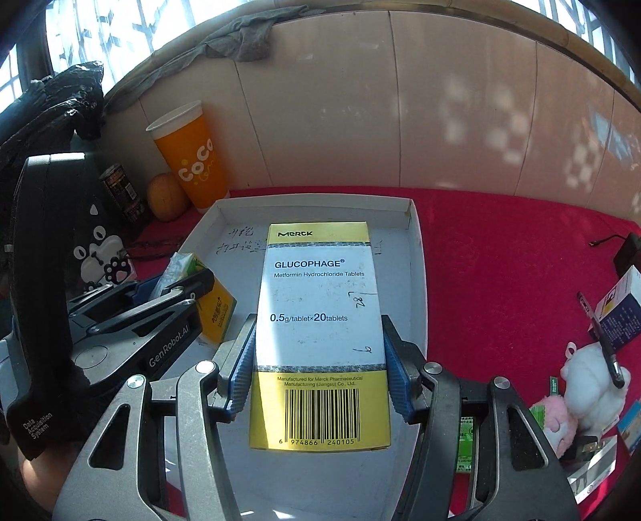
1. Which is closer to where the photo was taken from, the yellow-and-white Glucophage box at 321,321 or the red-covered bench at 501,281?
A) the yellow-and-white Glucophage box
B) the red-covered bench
A)
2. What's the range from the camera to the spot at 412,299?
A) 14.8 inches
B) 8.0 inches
B)
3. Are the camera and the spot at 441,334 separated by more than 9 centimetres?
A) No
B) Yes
B)
